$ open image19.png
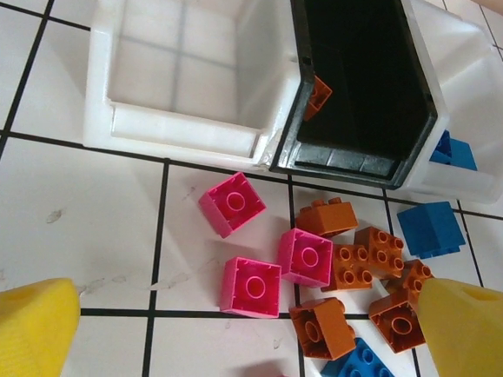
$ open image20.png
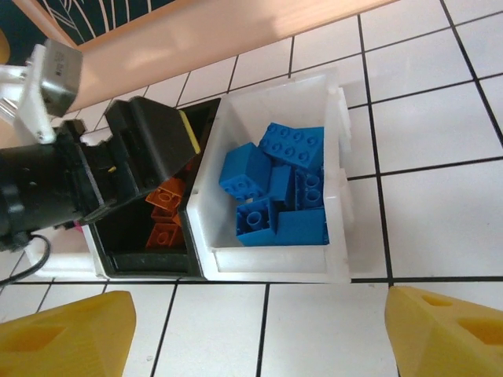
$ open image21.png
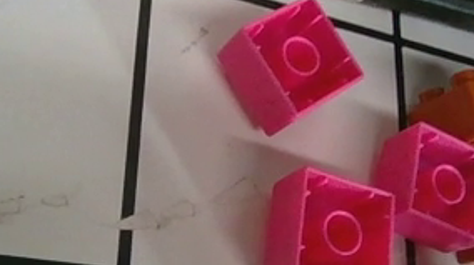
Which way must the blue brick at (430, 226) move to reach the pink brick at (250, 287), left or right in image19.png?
left

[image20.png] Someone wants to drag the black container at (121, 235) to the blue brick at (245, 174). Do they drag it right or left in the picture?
right

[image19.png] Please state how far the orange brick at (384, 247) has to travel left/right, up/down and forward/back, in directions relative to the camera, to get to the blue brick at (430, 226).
4.5 cm right, 1.3 cm up, 1.6 cm forward

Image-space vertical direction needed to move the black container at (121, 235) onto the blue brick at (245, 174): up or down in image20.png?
up

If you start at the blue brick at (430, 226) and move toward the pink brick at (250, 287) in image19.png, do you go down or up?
down

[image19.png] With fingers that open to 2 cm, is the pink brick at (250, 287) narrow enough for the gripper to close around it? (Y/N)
N

